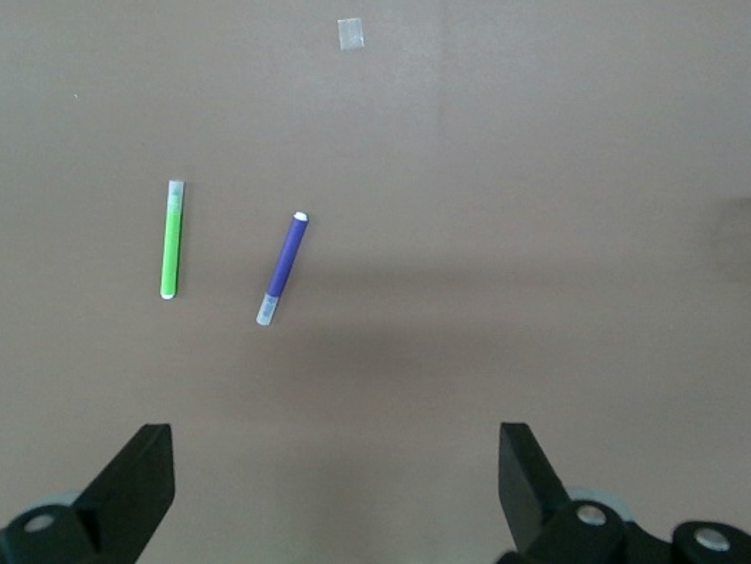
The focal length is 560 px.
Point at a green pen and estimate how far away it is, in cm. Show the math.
Pixel: (172, 239)
Opposite edges: (167, 298), (176, 181)
Size in pixels = √((176 − 167)² + (298 − 181)²) = 117 px
Real size ≈ 12.7 cm
Depth = focal length × real size ÷ size in pixels = 560 × 12.7 ÷ 117 = 60.8 cm
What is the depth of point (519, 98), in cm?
55.6
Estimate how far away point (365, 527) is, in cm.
63.0
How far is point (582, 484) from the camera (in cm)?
61.0
